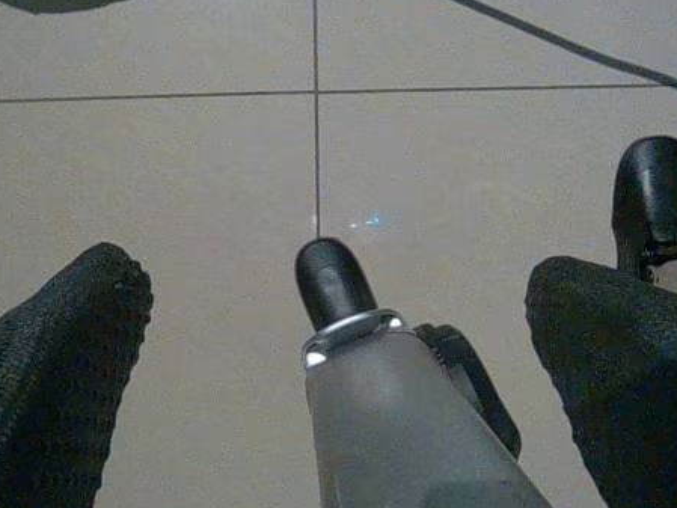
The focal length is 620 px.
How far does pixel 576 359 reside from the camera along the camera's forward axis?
0.092 meters

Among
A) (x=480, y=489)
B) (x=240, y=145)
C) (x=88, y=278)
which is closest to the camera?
(x=88, y=278)

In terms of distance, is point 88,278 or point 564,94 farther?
point 564,94

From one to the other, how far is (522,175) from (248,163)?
27.5 cm

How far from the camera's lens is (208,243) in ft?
2.080

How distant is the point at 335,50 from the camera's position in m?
0.608

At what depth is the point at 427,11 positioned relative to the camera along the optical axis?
606mm

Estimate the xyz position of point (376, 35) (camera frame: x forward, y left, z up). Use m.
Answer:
(0.607, -0.037, 0.217)

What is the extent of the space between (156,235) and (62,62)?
0.665 feet

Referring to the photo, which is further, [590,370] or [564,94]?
[564,94]

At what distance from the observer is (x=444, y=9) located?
0.606m

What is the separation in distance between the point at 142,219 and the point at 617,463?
0.601 metres

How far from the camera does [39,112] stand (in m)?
0.610

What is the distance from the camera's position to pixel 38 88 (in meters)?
0.606

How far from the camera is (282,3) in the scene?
600mm

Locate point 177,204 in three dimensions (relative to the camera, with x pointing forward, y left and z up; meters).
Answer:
(0.627, 0.169, 0.051)

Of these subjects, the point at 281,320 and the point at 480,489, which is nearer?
the point at 480,489

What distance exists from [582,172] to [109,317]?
612 millimetres

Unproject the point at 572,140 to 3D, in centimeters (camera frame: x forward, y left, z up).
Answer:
(62.1, -23.0, 11.2)

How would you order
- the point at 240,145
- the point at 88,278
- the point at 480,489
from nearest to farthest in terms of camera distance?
1. the point at 88,278
2. the point at 480,489
3. the point at 240,145

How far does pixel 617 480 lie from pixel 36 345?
0.075 meters

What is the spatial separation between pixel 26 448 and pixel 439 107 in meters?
0.598

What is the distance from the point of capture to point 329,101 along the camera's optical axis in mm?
616
